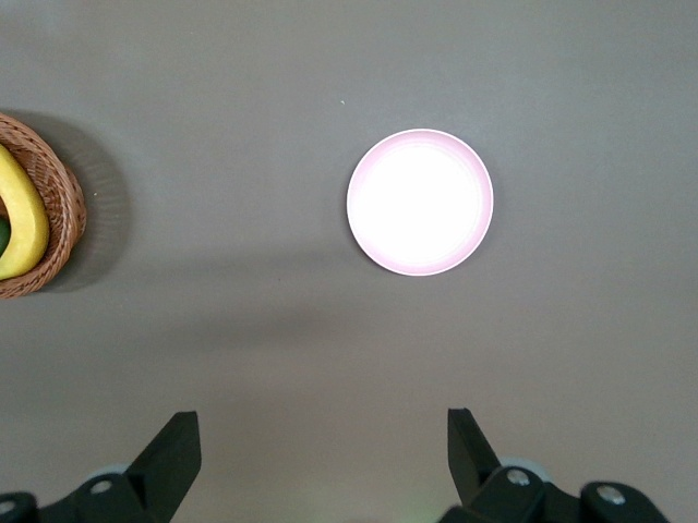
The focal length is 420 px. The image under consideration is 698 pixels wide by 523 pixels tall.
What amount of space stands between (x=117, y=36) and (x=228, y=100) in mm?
170

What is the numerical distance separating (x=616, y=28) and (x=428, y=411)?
0.593m

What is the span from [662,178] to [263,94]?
22.20 inches

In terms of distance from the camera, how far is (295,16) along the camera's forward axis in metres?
0.556

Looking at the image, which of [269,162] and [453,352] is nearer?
[269,162]

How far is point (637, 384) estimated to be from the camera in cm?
63.3

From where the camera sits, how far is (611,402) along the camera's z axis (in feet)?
2.095

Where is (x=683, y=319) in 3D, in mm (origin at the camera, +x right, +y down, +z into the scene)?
(488, 83, 615)

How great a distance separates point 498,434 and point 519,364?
117 mm

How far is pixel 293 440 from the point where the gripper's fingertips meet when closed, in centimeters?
54.6

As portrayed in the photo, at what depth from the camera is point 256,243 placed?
1.994ft

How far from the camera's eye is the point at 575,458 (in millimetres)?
655

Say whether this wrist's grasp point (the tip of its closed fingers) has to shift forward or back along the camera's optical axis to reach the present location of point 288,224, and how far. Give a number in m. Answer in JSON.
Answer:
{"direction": "forward", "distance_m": 0.438}

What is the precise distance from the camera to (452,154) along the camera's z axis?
57.2cm

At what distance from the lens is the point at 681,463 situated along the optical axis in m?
0.653

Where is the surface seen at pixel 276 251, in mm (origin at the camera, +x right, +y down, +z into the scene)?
(-108, -18, 609)

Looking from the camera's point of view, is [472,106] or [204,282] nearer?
[472,106]

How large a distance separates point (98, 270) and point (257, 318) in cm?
24.5

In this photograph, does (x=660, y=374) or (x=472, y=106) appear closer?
(x=472, y=106)

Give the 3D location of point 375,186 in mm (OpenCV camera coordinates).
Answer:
(33, -105, 582)

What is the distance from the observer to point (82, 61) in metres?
0.570

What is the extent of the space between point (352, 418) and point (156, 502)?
1.851 feet

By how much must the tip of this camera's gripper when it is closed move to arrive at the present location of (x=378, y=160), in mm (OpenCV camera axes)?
(48, -199, 410)

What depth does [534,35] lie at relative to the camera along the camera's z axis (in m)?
0.554

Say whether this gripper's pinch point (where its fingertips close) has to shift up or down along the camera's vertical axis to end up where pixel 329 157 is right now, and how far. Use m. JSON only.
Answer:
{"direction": "up", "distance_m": 0.207}
